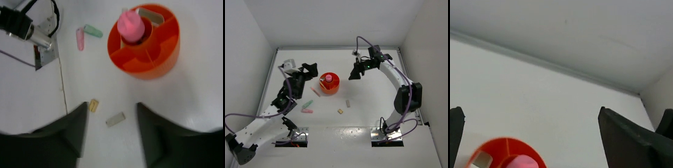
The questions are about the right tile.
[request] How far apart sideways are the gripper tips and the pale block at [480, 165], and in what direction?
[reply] 9.0 centimetres left, more or less.
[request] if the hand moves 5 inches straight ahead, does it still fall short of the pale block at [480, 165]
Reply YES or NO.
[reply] NO
